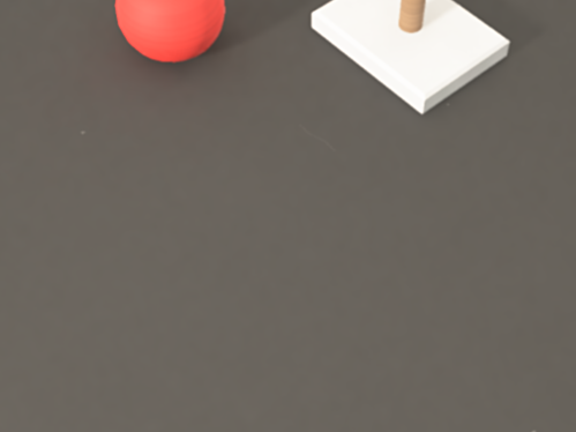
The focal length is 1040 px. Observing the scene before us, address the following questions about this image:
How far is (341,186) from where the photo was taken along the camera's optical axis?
568mm

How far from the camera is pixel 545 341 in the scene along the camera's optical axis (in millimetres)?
508

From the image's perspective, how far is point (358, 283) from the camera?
530 mm

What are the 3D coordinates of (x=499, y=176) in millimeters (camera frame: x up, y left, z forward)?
(22, -116, 572)

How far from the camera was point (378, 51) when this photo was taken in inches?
24.01

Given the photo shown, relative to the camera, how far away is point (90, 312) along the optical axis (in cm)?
52.1

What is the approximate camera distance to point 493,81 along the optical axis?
0.616m

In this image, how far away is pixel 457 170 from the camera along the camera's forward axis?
22.63 inches

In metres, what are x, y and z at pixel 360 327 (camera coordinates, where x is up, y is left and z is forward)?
(-0.055, -0.036, 0.514)

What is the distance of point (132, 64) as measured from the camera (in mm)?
626

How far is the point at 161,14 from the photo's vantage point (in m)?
0.584
